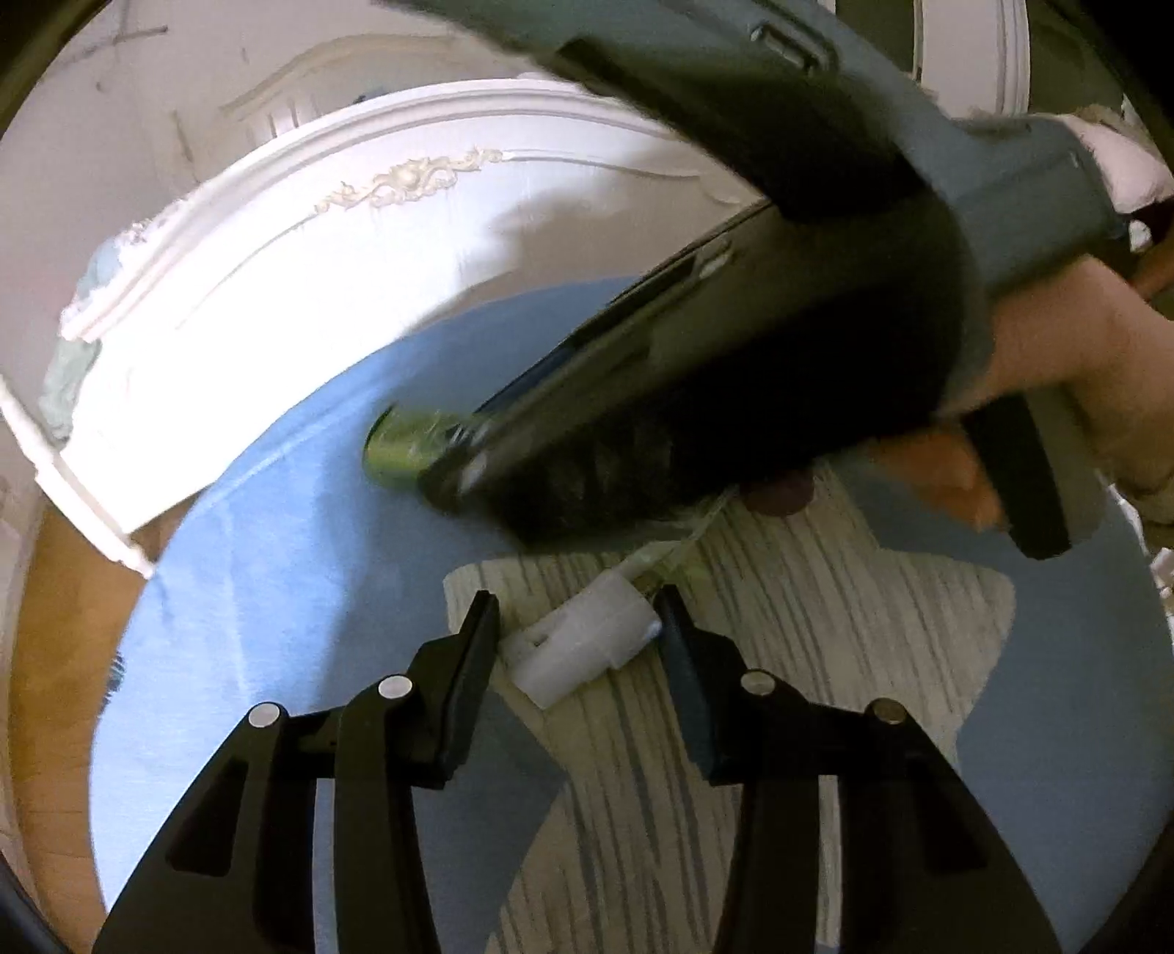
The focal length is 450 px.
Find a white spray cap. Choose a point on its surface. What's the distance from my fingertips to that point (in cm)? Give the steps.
Where the fingertips would meet: at (575, 608), depth ≈ 13.1 cm
White spray cap: at (605, 624), depth ≈ 10.6 cm
Ahead = object depth − fingertip depth = 10.6 − 13.1 = -2.5 cm
Right of the fingertips ≈ 0.7 cm
Down from the fingertips ≈ -0.2 cm
Distance = √(ahead² + right² + down²) = √((-2.5)² + 0.7² + (-0.2)²) = 2.6 cm
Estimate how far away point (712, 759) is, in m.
0.062
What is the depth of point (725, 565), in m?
0.133
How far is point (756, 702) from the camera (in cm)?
6.9
